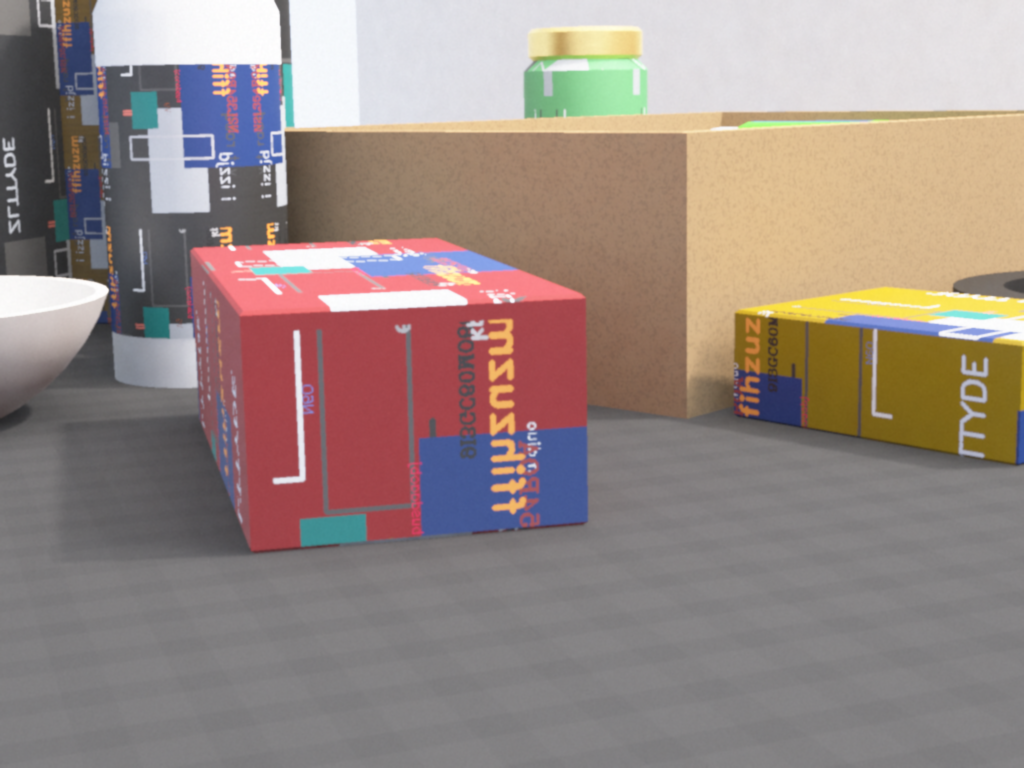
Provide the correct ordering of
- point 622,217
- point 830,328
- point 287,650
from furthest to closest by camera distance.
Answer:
point 622,217
point 830,328
point 287,650

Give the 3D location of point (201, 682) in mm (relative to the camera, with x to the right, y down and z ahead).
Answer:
(-47, 45, 244)

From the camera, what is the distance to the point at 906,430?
0.392 meters

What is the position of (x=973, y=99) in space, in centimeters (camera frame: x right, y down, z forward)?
(104.2, -64.2, 368.0)

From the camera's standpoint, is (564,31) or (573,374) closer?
(573,374)

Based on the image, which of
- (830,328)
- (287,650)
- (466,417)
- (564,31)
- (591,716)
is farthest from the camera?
(564,31)

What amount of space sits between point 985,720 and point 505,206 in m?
0.268

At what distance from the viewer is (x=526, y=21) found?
494.8 cm

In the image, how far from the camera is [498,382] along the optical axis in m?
0.318

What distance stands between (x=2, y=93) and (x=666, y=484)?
0.334 m

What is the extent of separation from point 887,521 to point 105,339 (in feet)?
1.149

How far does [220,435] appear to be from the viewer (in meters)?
0.369

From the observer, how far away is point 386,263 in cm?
38.4

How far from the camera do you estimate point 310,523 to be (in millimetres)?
313

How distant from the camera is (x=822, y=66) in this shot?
4.026 meters

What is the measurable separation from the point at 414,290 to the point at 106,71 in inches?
7.79

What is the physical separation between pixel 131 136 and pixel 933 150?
24.9 centimetres

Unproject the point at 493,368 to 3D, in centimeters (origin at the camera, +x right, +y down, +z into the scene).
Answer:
(-0.4, -0.3, 31.7)

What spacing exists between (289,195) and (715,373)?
164 millimetres

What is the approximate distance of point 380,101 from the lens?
565.6 centimetres

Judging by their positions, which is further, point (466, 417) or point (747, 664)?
point (466, 417)

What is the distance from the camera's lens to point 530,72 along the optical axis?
30.71 inches

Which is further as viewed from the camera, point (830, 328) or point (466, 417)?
point (830, 328)
